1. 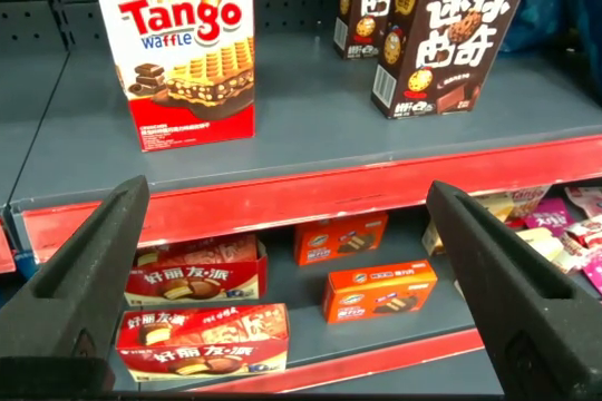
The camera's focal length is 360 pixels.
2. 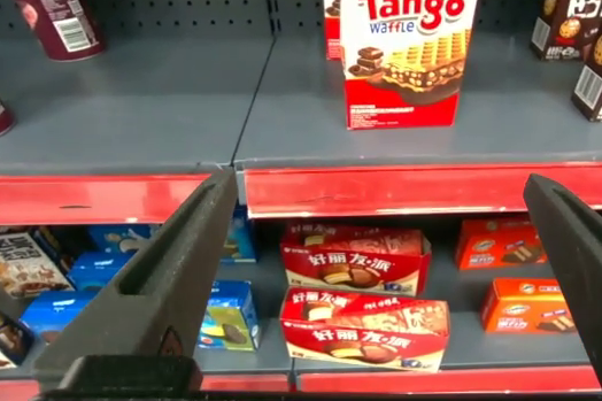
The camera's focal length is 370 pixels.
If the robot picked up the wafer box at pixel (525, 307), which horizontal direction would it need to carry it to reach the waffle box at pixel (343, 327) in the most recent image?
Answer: left
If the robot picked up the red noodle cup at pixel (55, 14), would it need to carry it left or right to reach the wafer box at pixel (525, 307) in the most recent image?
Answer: right
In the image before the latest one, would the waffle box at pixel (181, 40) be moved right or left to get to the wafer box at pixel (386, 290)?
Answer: right
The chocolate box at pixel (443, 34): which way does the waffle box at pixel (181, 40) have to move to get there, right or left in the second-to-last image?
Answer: right
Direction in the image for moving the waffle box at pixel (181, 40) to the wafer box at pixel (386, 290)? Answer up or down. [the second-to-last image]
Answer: down
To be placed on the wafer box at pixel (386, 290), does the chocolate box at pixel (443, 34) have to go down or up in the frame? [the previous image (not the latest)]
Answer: down
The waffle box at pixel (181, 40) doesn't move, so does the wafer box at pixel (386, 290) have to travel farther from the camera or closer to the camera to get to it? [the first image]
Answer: closer
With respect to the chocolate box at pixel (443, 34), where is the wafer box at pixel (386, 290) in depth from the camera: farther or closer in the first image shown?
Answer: farther
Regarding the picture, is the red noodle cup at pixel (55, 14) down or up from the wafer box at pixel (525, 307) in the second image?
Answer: up
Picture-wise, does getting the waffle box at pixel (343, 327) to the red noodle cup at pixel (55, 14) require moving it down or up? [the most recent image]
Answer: up
